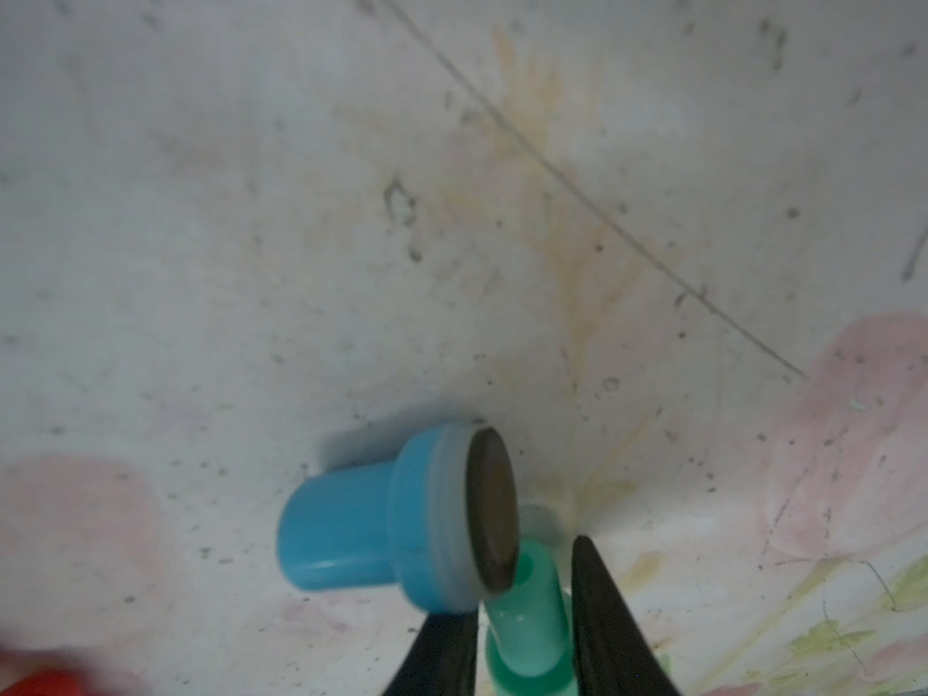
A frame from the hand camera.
You point straight at the blue stamp at (392, 529) after moving 18 millimeters to the left and 41 millimeters up.
The gap from the gripper tips to the teal stamp at (528, 619) is around 15 millimeters.
The blue stamp at (392, 529) lies at roughly 55 millimeters from the camera.
